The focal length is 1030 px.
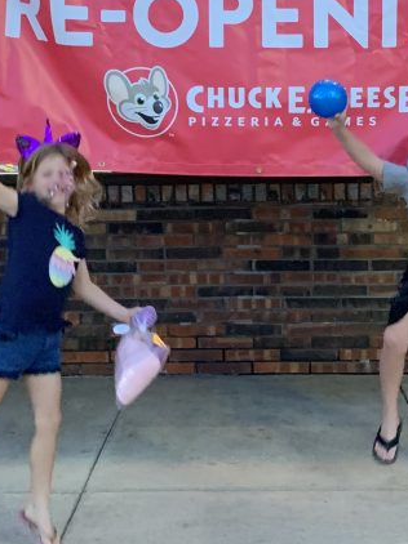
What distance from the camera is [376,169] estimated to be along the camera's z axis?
441cm

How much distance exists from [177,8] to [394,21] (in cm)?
97

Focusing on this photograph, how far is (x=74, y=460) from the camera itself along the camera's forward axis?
4.88 m

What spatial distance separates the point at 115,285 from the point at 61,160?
7.93ft

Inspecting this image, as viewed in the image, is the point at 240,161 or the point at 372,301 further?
the point at 372,301

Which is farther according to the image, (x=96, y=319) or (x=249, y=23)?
(x=96, y=319)

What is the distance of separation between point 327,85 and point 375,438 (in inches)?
69.3

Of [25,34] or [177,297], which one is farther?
[177,297]

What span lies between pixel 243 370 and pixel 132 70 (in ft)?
7.40

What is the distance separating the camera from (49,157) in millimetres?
3789

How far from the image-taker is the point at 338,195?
5.99 m

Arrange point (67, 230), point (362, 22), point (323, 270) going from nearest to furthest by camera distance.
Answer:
point (67, 230) → point (362, 22) → point (323, 270)

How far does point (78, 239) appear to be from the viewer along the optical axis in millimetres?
3883

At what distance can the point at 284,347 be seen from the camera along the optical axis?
6146 millimetres

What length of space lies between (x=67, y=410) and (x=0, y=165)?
1.58 meters

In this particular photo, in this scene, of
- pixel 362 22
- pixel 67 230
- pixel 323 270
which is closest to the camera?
pixel 67 230

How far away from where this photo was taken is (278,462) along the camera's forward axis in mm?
4768

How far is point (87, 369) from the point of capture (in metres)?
6.28

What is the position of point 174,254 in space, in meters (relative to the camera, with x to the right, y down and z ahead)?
(-0.17, -0.11, 6.12)

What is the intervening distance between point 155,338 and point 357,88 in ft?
5.14

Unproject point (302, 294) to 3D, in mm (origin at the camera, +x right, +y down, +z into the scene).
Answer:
(586, 132, 6089)

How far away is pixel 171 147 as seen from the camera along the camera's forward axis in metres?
4.64

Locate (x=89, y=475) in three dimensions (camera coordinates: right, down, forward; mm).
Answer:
(-506, 905, 4696)
